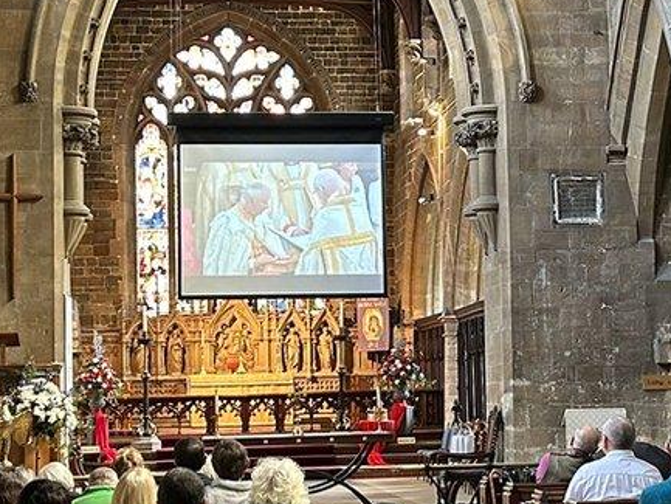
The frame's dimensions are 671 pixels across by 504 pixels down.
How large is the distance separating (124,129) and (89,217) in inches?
485

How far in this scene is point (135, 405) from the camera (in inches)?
1119

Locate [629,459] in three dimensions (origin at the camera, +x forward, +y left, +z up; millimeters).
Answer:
(9387, -1596, -1126)

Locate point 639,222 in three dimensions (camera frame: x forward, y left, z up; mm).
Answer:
(18213, -3199, 310)

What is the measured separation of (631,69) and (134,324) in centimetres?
1393

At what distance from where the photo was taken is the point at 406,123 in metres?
30.5

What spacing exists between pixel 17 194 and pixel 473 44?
5.03 m

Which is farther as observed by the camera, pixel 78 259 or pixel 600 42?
pixel 78 259

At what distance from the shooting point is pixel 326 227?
71.9 feet

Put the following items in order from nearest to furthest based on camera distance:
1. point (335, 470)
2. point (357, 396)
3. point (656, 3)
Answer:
point (656, 3) < point (335, 470) < point (357, 396)

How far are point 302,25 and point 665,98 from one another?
14.9m

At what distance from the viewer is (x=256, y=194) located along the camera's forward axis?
21.9m

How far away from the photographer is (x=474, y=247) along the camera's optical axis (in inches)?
1072

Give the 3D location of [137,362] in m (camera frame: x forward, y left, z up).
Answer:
(29.59, 3.36, -1.86)

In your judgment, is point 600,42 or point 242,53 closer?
point 600,42

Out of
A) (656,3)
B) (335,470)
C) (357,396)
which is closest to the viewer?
(656,3)

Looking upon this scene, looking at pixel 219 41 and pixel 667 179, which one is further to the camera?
pixel 219 41

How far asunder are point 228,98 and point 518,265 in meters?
14.7

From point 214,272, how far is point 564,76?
633 centimetres

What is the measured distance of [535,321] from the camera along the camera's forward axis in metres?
18.1

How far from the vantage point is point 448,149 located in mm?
27626

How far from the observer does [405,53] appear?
100ft

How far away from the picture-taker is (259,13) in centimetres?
3181
